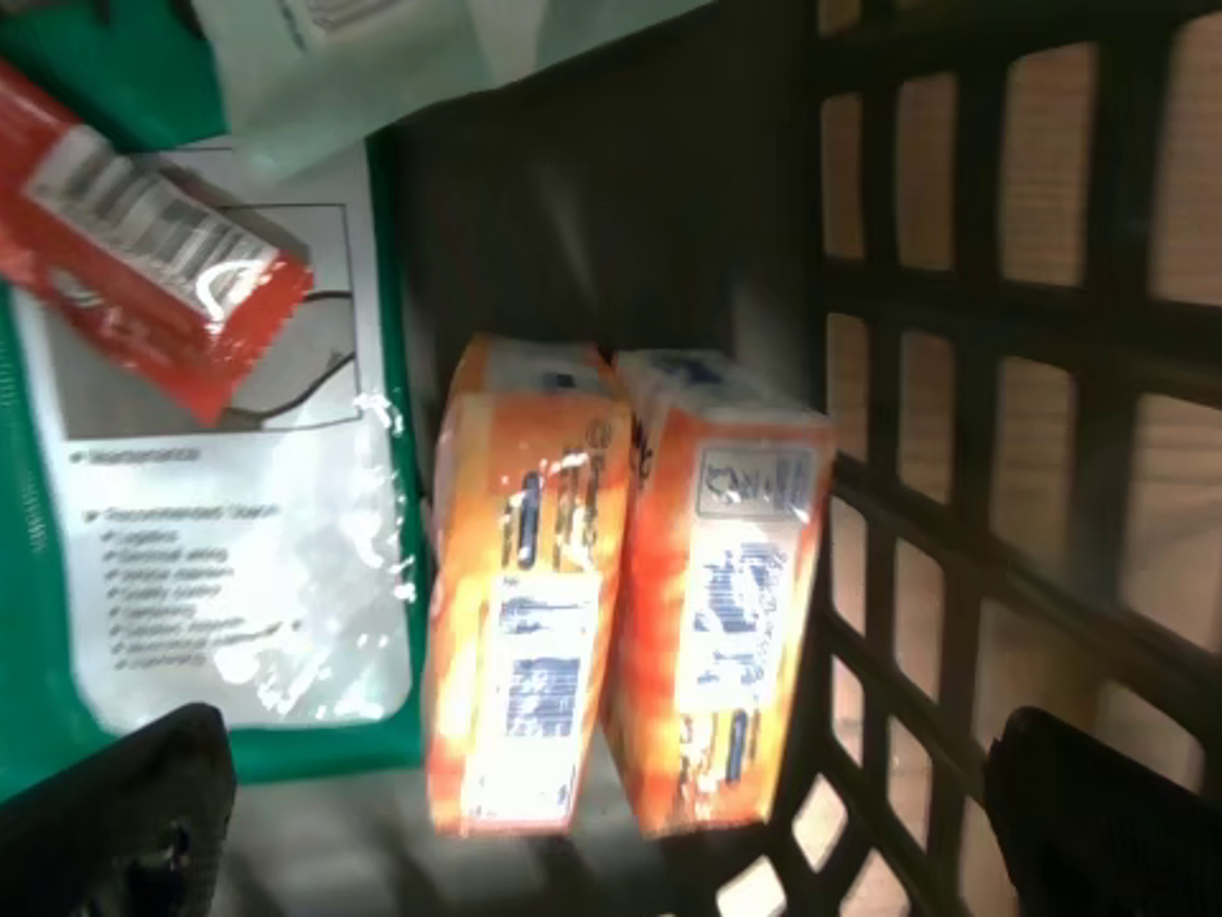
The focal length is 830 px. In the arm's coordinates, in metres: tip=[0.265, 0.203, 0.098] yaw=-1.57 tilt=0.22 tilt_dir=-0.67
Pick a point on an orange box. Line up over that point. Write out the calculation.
Orange box: at (533, 480)
Going straight down, the gripper lands at: (568, 615)
Offset right in the image ≈ -0.005 m
Offset up in the image ≈ 0.023 m
Image right, in the arm's axes = (cos(yaw), sin(yaw)) = (cos(-1.57), sin(-1.57)) = (0.001, -1.000)
Image up, in the arm's axes = (-sin(yaw), cos(yaw)) = (1.000, 0.001)
Move = offset right · image right + offset up · image up = -0.005 · (0.001, -1.000) + 0.023 · (1.000, 0.001) = (0.023, 0.005) m
New position = tip + move = (0.265, 0.203) + (0.023, 0.005) = (0.288, 0.208) m
Length of the move = √(0.023² + 0.005²) = 0.024 m
Lined up before the move (within 0.02 m)? 0.024 ≥ 0.02, so no
